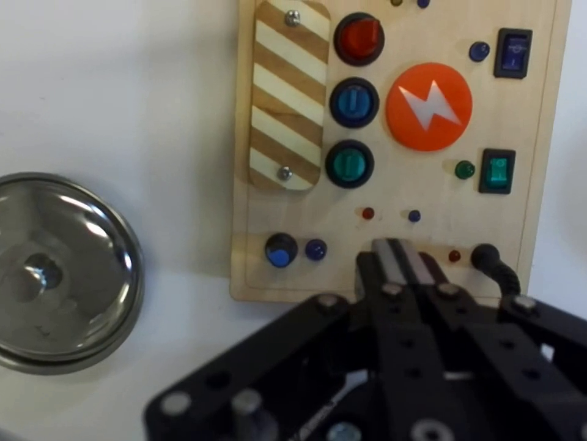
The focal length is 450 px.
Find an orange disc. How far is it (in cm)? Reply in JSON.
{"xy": [430, 138], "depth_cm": 20.8}
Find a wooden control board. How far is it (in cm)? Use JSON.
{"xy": [308, 215], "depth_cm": 21.5}
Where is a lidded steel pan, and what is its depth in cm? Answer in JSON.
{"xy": [39, 269], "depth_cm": 20.9}
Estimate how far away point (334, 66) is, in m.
0.201
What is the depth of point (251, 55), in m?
0.198
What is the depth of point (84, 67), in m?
0.227
